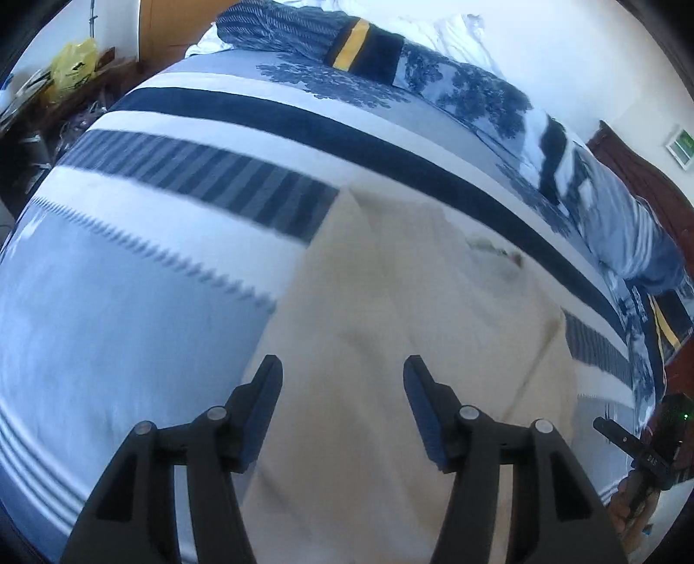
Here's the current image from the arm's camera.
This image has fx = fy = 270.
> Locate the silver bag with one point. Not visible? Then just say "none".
none
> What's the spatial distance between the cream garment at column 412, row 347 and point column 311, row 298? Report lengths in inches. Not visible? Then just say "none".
3.9
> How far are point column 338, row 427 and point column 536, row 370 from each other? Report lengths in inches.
10.4
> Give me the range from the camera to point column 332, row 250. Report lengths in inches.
9.6
